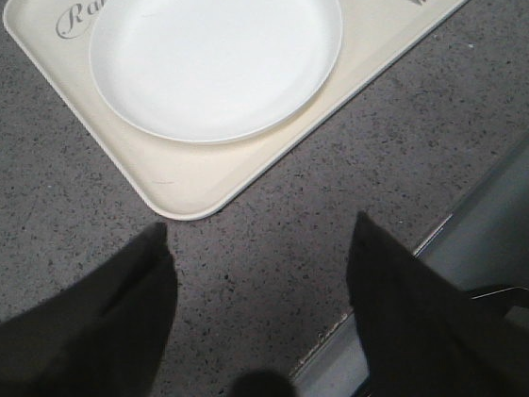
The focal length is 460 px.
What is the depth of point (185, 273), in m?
0.278
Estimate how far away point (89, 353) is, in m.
0.069
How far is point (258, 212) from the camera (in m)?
0.290
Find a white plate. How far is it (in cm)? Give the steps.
Position in the image: (218, 39)
Edges: (90, 43), (339, 43)
Size in pixels = 339 - 90 = 249 px
Physical size: about 18.2 cm
Distance from the camera = focal length * physical size / size in pixels = 460 * 18.2 / 249 = 33.6 cm
